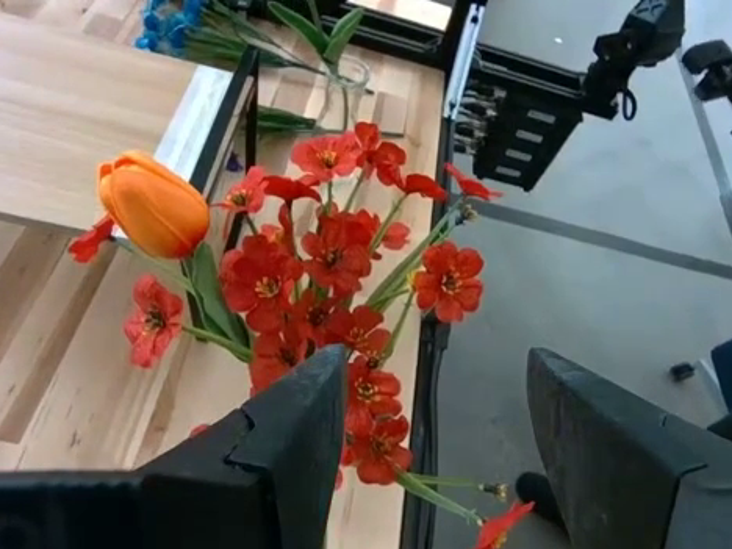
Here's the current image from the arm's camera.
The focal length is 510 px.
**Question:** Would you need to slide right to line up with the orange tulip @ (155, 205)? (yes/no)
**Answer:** No

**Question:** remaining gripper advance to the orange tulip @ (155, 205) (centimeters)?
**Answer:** 9.1

